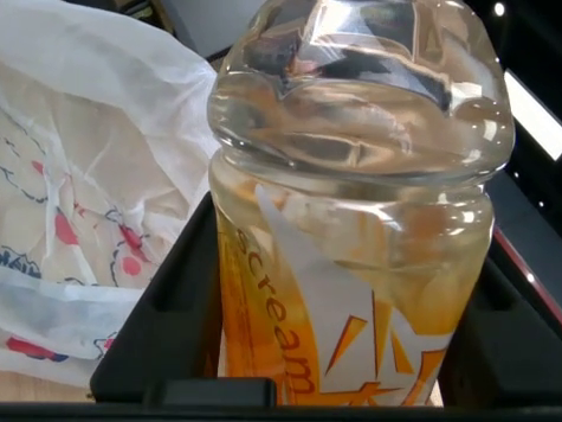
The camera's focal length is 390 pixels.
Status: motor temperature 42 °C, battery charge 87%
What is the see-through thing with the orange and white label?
A plastic bottle, seen upside down

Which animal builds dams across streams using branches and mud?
The beaver

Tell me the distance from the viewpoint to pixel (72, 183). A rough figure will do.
333 mm.

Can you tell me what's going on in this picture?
A clear plastic bottle with an orange and white label is held upside down close to the camera, with a crumpled, whitish printed bag to its left.

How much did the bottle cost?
I can't tell the bottle's price from the photo.

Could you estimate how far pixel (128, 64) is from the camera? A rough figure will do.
374 mm.

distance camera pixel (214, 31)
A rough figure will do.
580 mm.

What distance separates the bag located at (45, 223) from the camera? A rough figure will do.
273 mm.

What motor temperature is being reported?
42 °C

